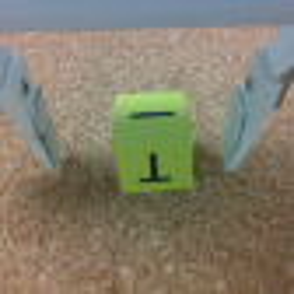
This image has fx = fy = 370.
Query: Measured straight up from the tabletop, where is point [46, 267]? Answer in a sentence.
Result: Its height is 0.0 inches.
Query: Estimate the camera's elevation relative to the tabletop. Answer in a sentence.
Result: The camera is at 5.7 inches.
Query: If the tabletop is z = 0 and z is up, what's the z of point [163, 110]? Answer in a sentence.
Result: It's 1.4 inches up.
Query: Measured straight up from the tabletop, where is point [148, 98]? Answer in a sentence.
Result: It's 1.4 inches up.
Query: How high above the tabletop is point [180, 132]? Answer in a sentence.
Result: Its height is 1.3 inches.
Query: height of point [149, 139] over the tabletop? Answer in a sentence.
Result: Its height is 1.3 inches.
